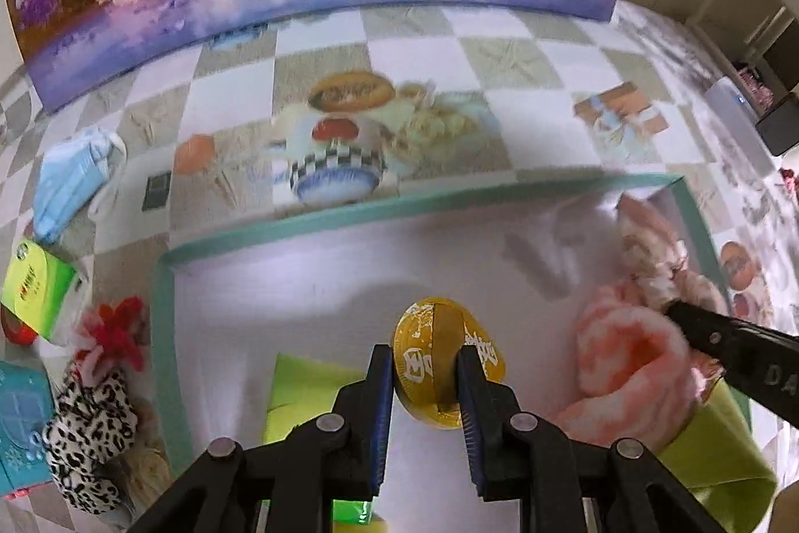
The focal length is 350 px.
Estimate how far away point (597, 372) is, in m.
0.129
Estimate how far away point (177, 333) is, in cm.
14.2
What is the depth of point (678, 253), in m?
0.152
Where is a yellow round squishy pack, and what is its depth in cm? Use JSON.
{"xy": [443, 365], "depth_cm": 11.8}
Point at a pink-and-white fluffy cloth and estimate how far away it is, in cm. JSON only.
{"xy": [625, 354], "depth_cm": 12.3}
